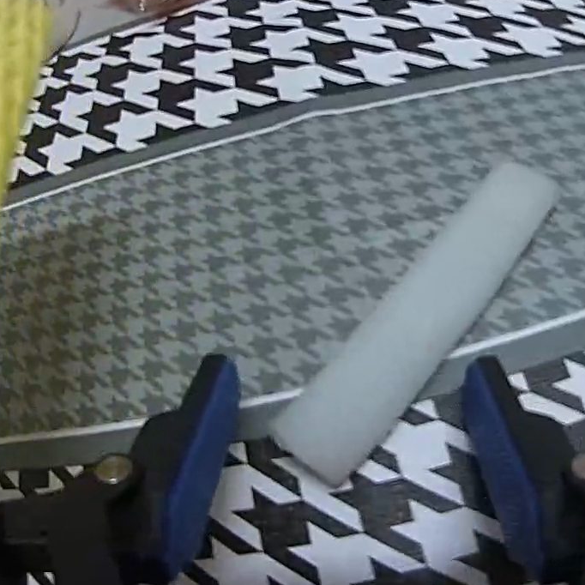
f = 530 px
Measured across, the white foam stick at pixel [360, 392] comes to 2.2 cm.
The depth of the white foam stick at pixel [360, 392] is 12.1 cm.
